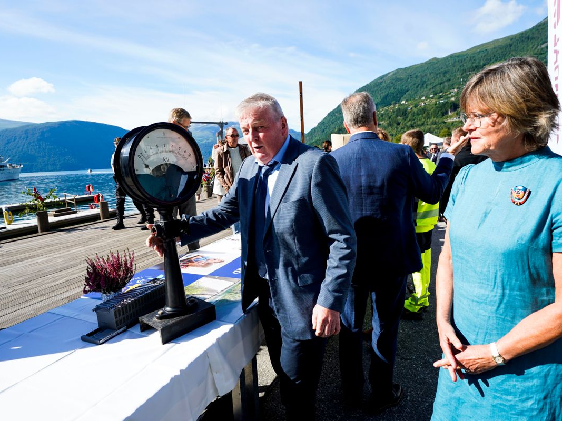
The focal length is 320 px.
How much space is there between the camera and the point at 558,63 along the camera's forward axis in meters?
3.69

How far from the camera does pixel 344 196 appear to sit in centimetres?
145

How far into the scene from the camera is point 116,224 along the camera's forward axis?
7.97m

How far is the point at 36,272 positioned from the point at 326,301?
533cm

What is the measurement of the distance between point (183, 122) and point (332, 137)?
15.8 feet

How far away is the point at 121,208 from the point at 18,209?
66.6 ft

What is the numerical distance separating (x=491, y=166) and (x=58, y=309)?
2.08 m

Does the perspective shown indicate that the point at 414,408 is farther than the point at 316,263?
Yes

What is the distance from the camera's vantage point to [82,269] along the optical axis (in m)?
4.97

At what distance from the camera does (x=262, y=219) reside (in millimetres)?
1495

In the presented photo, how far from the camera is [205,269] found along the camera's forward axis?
2.26 metres

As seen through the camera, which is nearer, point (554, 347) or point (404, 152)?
point (554, 347)

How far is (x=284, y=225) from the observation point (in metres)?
1.38

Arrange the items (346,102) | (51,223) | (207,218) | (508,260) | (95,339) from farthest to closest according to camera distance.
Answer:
(51,223)
(346,102)
(207,218)
(95,339)
(508,260)

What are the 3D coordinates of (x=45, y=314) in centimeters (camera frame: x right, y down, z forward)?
(-117, 52, 164)

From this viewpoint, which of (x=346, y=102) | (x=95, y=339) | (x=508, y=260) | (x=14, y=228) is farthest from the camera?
(x=14, y=228)

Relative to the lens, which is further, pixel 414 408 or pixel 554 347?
pixel 414 408

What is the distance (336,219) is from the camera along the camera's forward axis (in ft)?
4.47

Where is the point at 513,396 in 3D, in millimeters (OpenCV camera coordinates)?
(720, 573, 967)

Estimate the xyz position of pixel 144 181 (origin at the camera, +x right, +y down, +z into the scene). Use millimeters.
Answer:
(-526, -113, 1265)

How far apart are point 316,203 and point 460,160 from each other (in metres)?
3.26

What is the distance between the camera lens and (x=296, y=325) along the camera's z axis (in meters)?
1.42

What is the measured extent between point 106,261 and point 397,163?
5.71ft
